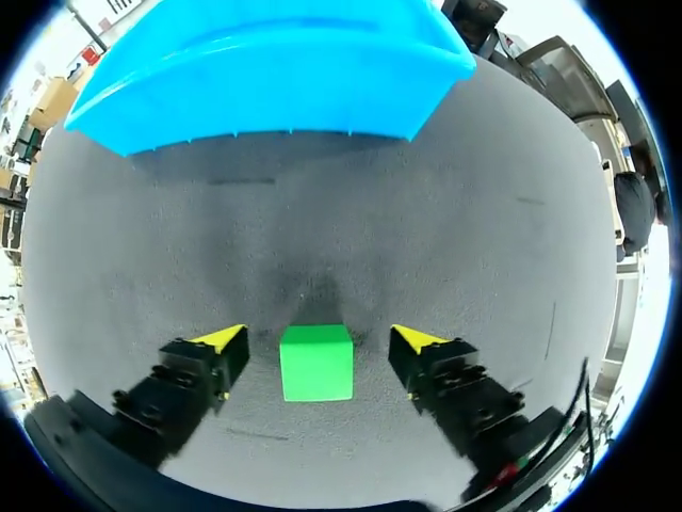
Question: Which is farther from the spot the photo was taken from, the point at 478,264 or the point at 336,80? Reply in plain English.
Answer: Between the point at 478,264 and the point at 336,80, the more distant from the lens is the point at 478,264.

Question: The point at 385,433 or the point at 198,344: which one is farther away from the camera? Reply in plain English.
Answer: Of the two, the point at 385,433 and the point at 198,344, the farther is the point at 385,433.

Question: Give me the depth of the point at 236,358. Reply in plain English.
Answer: From the viewpoint of this photo, the point at 236,358 is 3.3 inches away.

